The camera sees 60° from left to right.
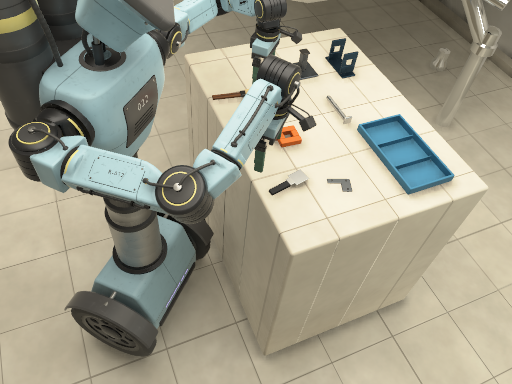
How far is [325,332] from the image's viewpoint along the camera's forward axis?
188.6 cm

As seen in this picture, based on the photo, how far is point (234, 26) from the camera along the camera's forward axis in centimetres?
331.3

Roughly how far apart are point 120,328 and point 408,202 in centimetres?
103.6

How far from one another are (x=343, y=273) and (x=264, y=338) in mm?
470

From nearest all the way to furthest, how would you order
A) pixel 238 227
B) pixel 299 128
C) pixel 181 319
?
pixel 299 128 → pixel 238 227 → pixel 181 319

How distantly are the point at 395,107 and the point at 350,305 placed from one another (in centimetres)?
77.4

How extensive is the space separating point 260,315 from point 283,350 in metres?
0.263

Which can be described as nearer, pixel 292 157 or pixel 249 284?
pixel 292 157

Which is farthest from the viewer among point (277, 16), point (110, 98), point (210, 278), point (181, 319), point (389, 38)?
point (389, 38)

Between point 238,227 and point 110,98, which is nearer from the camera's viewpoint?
point 110,98

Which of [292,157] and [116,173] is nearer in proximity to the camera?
[116,173]

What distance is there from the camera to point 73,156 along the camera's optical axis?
2.771 ft

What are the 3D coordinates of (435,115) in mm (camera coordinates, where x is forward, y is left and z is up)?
(2849, -1150, 490)

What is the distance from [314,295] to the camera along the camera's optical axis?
1.487 m

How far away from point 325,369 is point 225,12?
1.389 m

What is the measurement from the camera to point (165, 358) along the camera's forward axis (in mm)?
1767

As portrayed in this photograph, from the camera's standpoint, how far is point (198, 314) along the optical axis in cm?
189.1

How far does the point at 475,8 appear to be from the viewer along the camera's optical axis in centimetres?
223.9

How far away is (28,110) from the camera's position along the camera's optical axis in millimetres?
1000

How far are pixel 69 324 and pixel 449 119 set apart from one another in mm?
2374

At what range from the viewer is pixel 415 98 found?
2.943m

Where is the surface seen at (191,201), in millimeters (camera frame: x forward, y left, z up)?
(787, 114, -17)

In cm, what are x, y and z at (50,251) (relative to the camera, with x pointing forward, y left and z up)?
(202.2, 93.5, -27.1)
